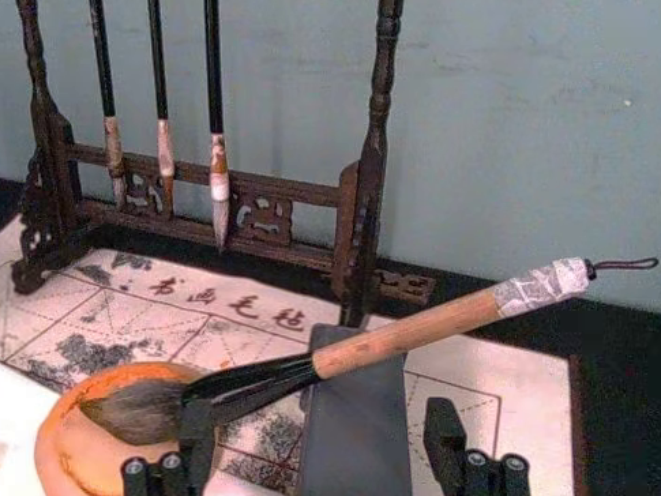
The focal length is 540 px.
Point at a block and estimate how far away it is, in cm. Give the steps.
Position in the image: (353, 443)
Edges: (301, 449), (407, 444)
Apparent size = √((407 − 301)² + (449 − 444)²) = 106 px
Physical size ≈ 4.4 cm
Depth = focal length × physical size ÷ apparent size = 540 × 4.4 ÷ 106 = 22.4 cm
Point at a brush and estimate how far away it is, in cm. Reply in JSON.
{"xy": [409, 331], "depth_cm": 21.3}
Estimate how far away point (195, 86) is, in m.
0.482
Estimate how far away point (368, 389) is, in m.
0.248
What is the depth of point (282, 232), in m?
0.362
